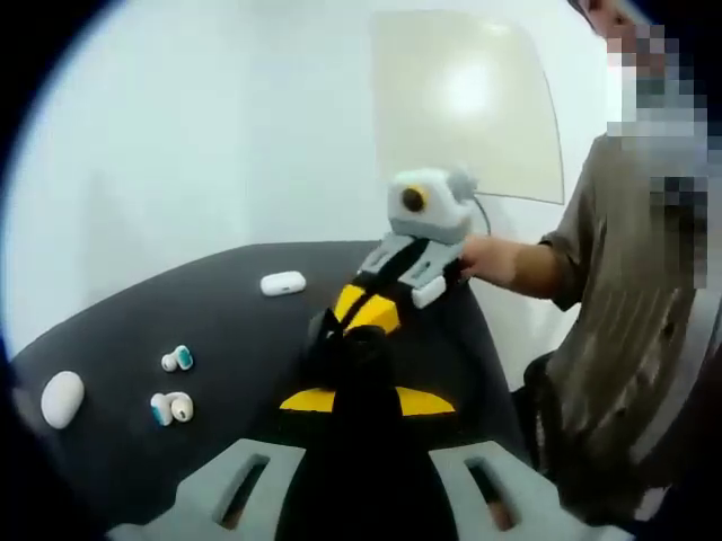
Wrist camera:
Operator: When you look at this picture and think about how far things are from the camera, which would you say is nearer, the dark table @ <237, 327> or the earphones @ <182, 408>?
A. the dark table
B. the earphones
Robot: B.
